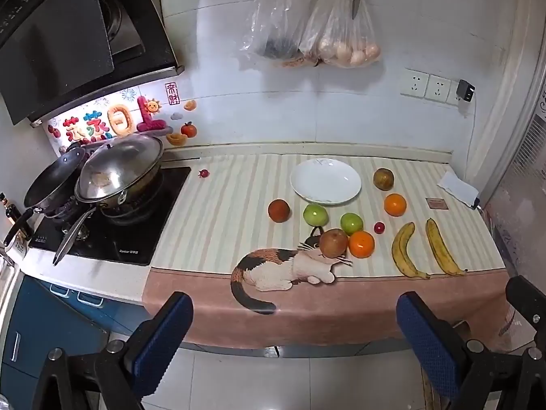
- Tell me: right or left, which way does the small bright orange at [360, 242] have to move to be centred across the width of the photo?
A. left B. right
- A
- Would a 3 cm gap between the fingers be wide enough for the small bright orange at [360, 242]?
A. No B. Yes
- A
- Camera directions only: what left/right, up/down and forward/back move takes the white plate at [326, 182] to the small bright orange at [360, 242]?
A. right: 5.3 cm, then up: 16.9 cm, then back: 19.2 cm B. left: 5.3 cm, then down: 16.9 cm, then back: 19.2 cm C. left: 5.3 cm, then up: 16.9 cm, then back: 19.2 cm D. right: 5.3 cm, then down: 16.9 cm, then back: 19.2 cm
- D
